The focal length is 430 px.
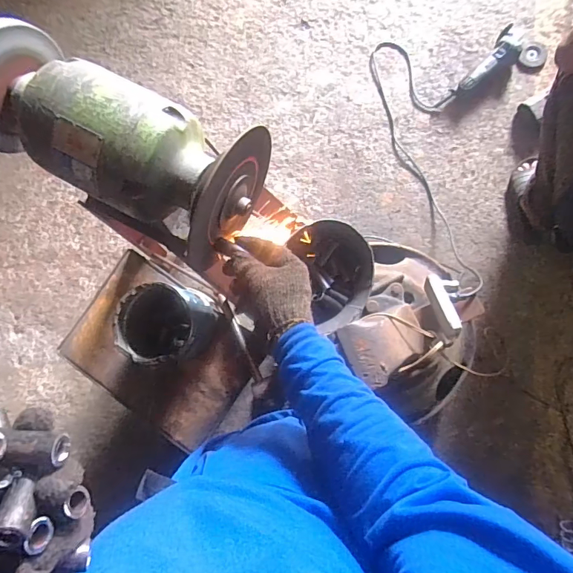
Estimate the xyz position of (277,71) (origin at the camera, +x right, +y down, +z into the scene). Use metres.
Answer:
(-0.030, -0.766, 1.526)

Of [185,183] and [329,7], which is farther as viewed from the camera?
[329,7]

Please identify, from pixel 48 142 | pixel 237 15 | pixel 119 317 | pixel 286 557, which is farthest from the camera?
pixel 237 15

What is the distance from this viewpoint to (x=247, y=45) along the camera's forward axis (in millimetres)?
1547

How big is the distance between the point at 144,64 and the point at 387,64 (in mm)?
880

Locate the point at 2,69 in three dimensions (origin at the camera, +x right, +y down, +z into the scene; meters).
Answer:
(-0.378, -0.289, 0.569)

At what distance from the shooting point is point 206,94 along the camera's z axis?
1531 millimetres

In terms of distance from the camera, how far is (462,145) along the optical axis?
1.44m

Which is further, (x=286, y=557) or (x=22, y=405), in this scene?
(x=22, y=405)

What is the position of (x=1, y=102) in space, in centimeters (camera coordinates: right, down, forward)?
(-39.1, -25.2, 58.7)

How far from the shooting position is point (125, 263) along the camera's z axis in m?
1.11

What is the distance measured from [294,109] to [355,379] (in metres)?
1.27

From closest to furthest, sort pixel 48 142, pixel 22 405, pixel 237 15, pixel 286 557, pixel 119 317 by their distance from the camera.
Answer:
1. pixel 286 557
2. pixel 48 142
3. pixel 119 317
4. pixel 22 405
5. pixel 237 15

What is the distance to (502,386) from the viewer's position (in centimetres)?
136.1

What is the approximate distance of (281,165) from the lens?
4.792 feet

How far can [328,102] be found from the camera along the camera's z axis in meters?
1.50

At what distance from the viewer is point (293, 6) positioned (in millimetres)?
1558

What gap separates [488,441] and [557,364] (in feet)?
1.09

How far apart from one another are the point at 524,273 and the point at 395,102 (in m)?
0.71

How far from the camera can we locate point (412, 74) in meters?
1.48

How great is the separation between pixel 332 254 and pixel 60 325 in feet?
3.35

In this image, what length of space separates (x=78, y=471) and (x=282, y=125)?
1401 mm

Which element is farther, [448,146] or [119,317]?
[448,146]
